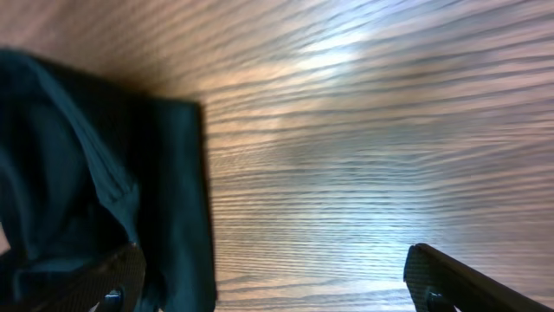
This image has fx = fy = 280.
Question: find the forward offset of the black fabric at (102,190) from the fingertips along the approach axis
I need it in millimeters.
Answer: 69 mm.

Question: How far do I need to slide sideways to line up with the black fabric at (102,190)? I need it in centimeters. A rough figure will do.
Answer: 10 cm left.

